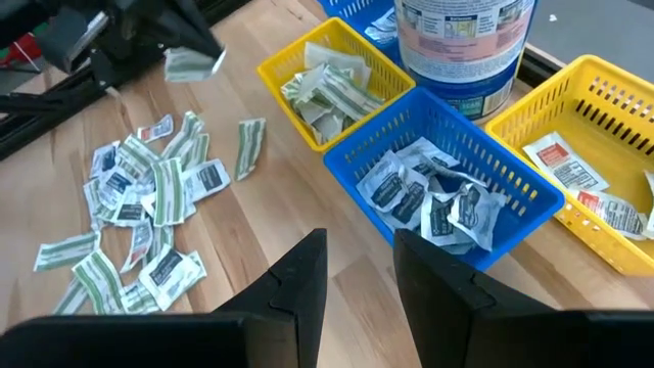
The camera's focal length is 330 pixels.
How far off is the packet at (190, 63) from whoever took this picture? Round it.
31 cm from the camera.
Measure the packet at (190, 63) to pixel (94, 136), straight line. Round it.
roughly 28 cm
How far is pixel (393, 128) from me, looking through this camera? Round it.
Its depth is about 31 cm.
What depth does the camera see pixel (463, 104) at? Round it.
Close to 30 cm.
